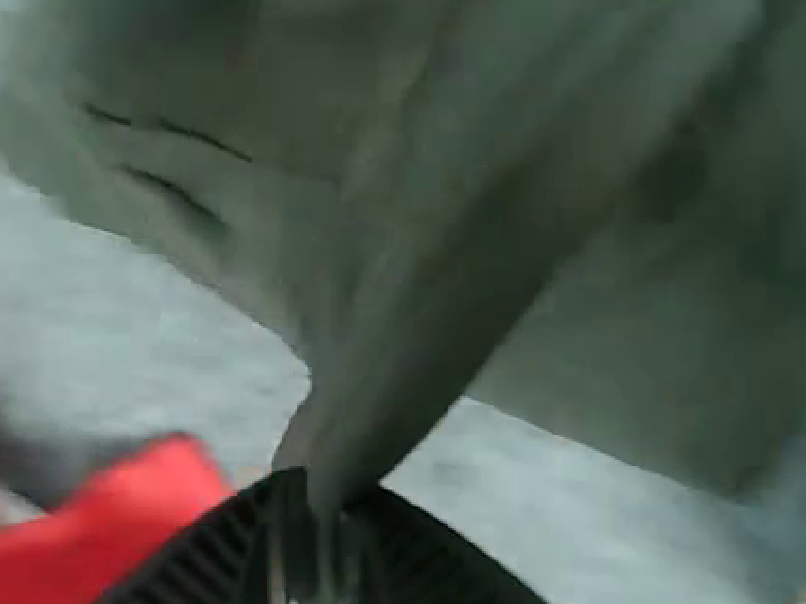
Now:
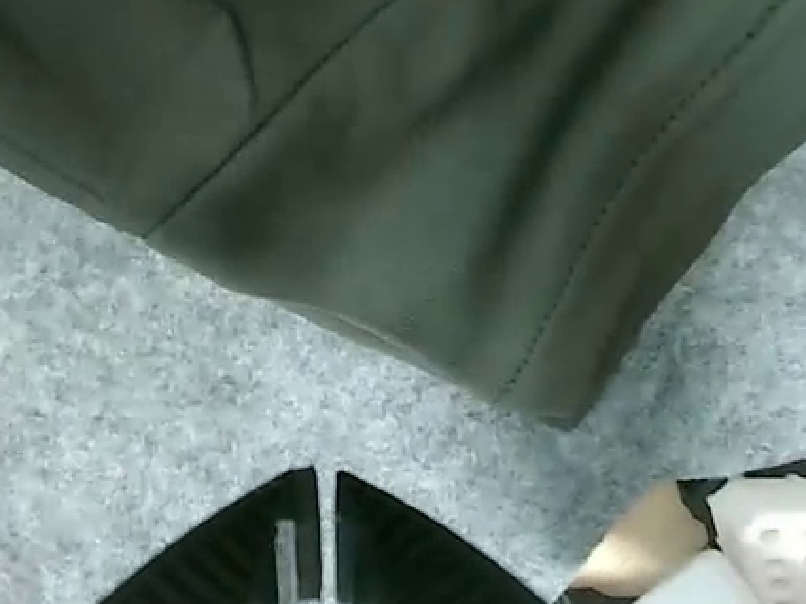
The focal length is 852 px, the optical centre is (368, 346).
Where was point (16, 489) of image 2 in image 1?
hidden
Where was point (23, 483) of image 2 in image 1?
hidden
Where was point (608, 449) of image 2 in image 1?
[795, 525]
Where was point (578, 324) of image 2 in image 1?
[740, 408]
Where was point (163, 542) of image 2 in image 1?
hidden
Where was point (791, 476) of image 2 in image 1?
out of view
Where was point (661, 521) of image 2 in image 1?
out of view
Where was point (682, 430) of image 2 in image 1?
out of view
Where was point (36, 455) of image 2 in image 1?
hidden
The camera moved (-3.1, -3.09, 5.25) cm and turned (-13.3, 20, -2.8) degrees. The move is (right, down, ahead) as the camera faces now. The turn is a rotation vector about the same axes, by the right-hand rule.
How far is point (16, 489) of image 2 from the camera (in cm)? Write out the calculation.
Match in image 1: hidden, so can't triangulate
Depth by eye ≈ 18.6 cm
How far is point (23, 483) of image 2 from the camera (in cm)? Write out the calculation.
Match in image 1: hidden, so can't triangulate
Depth by eye ≈ 18.6 cm
